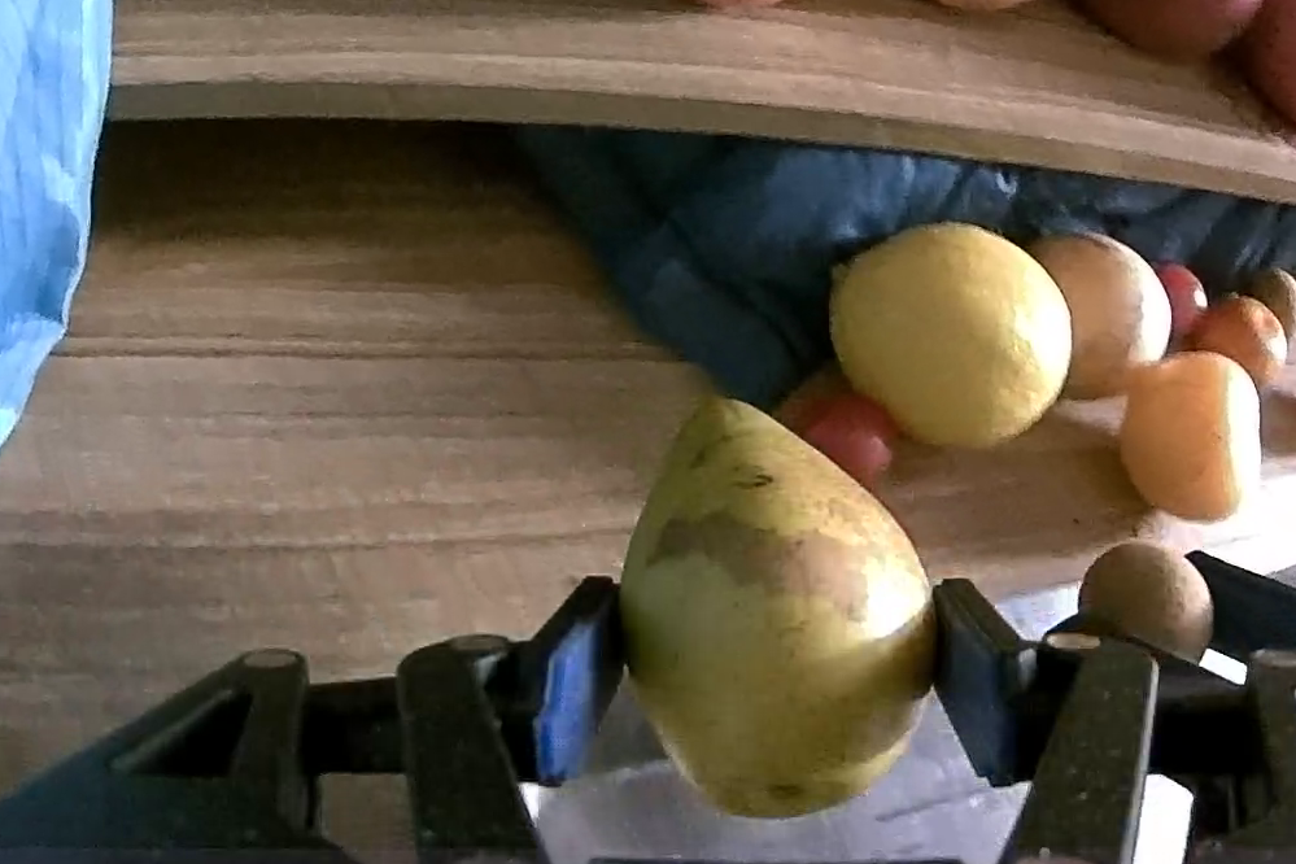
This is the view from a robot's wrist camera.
Q1. With left and right reversed by mistake, which of the brown ball @ (1144, 598) or the yellow-green pear @ (775, 611) would be picked as 'the one on the right'?
A1. the yellow-green pear

Q2. Is a rightward sweep from the image centre the one that risks meeting the brown ball @ (1144, 598)?
A2. yes

